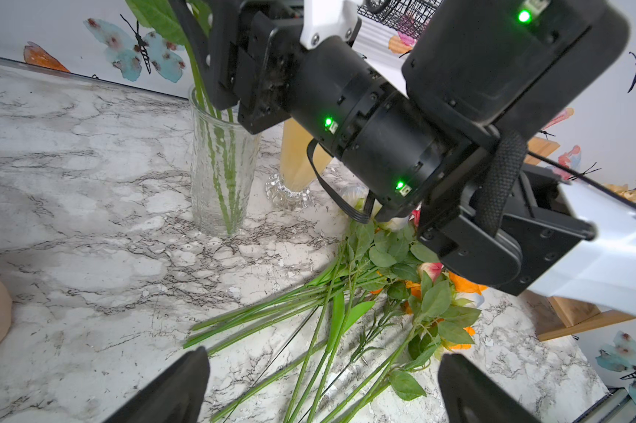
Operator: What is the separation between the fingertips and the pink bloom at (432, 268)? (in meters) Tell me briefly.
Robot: Distance from the fingertips to the pink bloom at (432, 268): 0.374m.
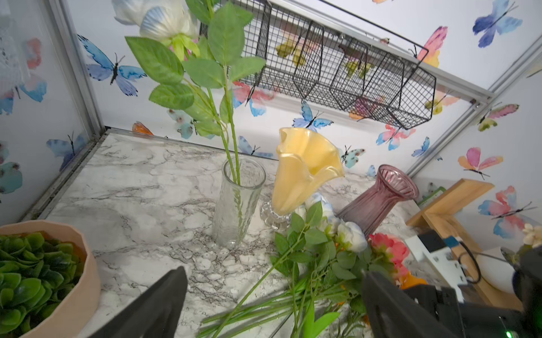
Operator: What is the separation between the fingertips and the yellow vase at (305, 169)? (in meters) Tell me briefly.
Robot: Distance from the fingertips to the yellow vase at (305, 169): 0.250m.
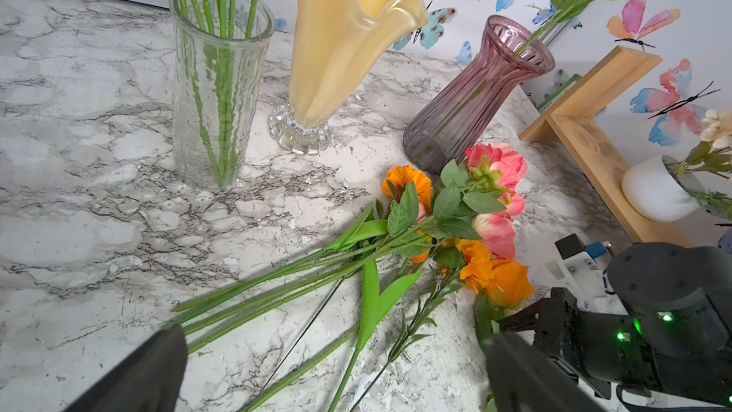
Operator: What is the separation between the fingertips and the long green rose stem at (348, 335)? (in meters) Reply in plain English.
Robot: Distance from the fingertips to the long green rose stem at (348, 335): 0.276m.
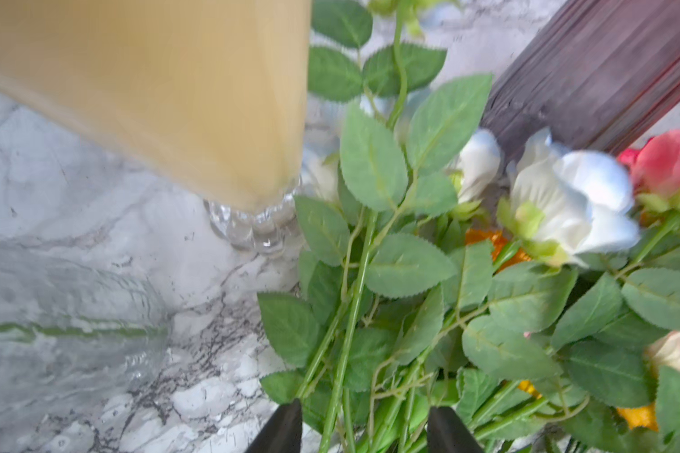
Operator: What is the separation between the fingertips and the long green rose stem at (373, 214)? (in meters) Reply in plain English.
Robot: Distance from the fingertips to the long green rose stem at (373, 214): 0.098m.
